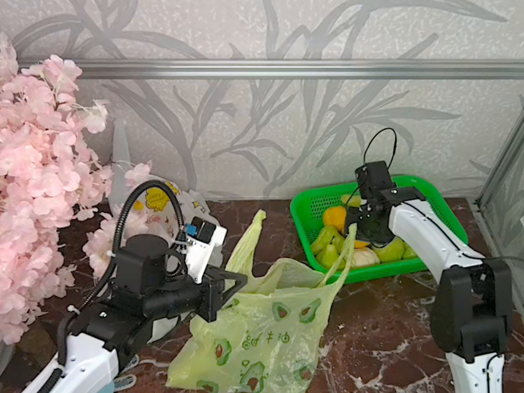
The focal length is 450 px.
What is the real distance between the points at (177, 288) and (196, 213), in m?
0.423
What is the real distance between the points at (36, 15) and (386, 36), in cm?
70.2
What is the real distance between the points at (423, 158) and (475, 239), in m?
0.245
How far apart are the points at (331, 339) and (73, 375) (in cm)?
60.4
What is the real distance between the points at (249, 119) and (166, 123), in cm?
20.2
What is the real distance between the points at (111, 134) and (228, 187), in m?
0.335
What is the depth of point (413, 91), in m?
1.031
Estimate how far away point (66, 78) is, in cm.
56.1
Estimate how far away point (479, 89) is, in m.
1.025
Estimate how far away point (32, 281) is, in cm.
62.9
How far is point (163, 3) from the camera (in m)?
0.883
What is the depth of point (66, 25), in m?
0.909
